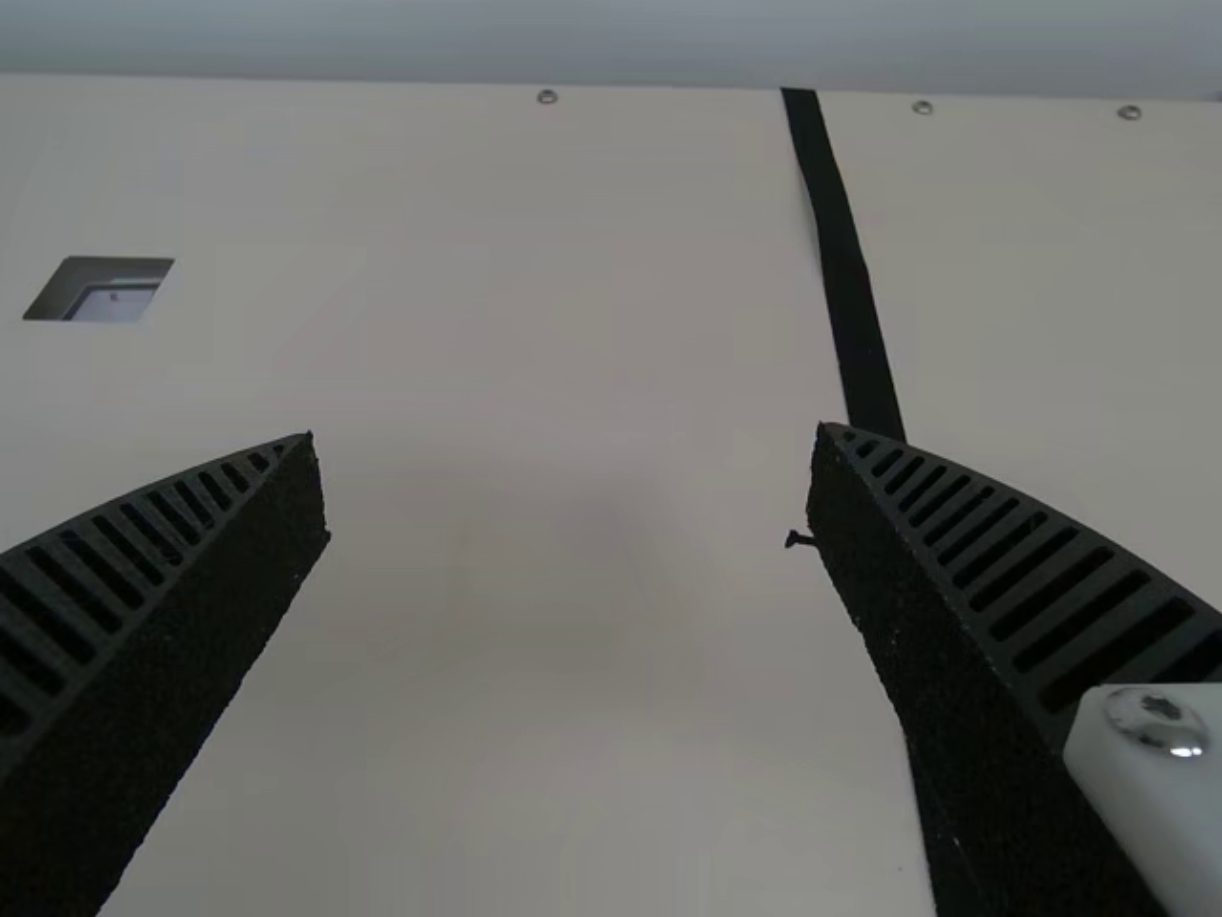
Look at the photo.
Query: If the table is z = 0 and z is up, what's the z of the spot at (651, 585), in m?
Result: 0.000 m
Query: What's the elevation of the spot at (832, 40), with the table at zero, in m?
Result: 0.015 m
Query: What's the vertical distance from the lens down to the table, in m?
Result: 0.268 m
